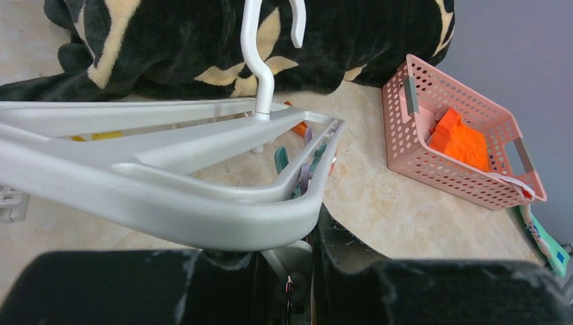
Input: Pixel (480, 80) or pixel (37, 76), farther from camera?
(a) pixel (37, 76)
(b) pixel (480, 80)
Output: b
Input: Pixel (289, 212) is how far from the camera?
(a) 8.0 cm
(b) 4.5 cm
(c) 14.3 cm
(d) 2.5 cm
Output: a
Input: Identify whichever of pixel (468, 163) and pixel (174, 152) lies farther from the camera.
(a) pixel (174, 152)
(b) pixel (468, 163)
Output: b
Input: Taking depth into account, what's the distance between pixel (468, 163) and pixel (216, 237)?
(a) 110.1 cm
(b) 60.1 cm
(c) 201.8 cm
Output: b
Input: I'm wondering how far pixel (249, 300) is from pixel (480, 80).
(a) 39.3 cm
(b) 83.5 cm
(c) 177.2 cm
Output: b
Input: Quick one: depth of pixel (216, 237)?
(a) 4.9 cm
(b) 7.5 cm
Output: b
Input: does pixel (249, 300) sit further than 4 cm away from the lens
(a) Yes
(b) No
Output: a
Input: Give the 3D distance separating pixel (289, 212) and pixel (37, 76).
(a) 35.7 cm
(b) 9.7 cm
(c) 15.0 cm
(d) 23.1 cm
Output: a
